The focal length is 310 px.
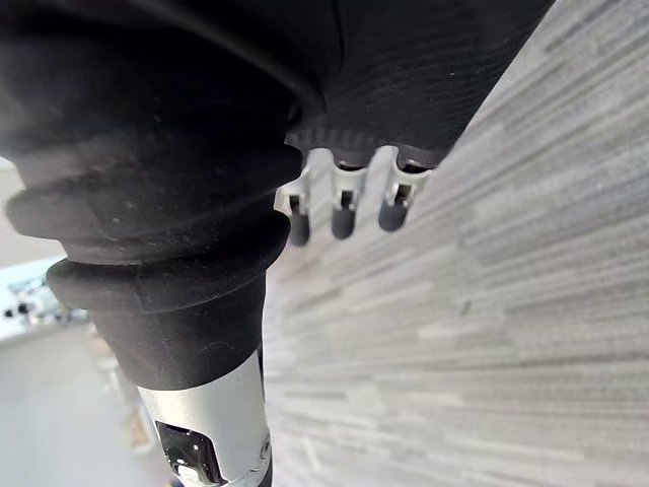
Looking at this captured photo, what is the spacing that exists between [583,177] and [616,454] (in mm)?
501

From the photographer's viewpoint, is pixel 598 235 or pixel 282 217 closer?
pixel 282 217

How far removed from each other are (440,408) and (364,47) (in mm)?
952

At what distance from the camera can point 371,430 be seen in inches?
43.68

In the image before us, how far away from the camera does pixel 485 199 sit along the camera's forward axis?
0.590 m

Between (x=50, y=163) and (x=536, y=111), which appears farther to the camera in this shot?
(x=536, y=111)

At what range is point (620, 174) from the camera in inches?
17.22

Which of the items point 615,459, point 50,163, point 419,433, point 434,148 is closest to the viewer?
point 50,163

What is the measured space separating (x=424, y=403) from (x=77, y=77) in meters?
0.995

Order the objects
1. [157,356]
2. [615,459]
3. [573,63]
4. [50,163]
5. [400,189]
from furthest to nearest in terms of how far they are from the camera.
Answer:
[615,459], [573,63], [400,189], [157,356], [50,163]

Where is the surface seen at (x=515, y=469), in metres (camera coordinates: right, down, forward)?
(0.459, 0.494, 0.705)

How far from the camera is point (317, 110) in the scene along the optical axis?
0.214 feet

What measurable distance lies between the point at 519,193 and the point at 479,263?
15.7 centimetres

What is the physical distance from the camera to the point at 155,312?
0.061 m

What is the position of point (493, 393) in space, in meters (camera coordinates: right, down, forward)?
(0.399, 0.311, 0.697)

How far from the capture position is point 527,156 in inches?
20.44

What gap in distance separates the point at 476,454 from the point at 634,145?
0.754 metres

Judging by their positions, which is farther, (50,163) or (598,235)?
(598,235)

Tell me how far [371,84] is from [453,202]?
0.642 m

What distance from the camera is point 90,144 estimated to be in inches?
1.74

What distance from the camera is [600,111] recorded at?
1.423 feet

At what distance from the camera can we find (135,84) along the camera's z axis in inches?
1.68

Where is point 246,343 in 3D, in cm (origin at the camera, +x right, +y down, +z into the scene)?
(-1.7, 2.2, 7.6)
